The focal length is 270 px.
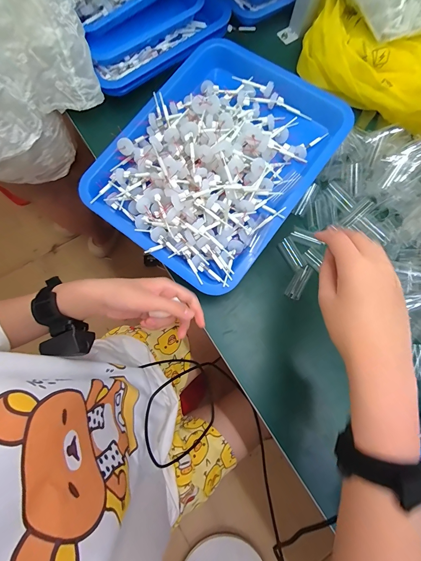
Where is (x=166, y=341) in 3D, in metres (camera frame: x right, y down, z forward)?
(-0.092, 0.126, 0.569)

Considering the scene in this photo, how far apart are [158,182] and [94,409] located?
0.305m

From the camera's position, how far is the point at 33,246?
1.177 m

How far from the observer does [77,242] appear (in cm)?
115.9

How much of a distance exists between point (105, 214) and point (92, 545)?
357 mm

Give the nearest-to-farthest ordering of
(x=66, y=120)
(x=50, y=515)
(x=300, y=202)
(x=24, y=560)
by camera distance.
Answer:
(x=24, y=560) < (x=50, y=515) < (x=300, y=202) < (x=66, y=120)

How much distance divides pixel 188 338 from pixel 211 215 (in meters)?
0.300

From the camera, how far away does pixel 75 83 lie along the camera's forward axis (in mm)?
399

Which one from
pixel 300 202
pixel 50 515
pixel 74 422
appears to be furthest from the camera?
pixel 300 202

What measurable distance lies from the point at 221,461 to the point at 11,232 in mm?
1232

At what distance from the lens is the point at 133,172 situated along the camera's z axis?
384 millimetres

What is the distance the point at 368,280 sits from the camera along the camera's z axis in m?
0.223

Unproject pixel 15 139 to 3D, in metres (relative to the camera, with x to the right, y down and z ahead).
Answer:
(-0.262, -0.189, 0.367)

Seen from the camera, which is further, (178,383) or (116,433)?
(178,383)

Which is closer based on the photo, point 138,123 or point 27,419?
point 27,419

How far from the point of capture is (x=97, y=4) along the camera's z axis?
44.3 cm

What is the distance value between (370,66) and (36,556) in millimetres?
667

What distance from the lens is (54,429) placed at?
0.877ft

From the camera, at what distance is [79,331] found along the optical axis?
0.345 meters

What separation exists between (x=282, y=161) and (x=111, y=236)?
87.6 centimetres

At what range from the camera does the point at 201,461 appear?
1.708ft

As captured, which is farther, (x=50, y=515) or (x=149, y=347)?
(x=149, y=347)

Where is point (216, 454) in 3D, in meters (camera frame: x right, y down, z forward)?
(0.013, 0.338, 0.531)
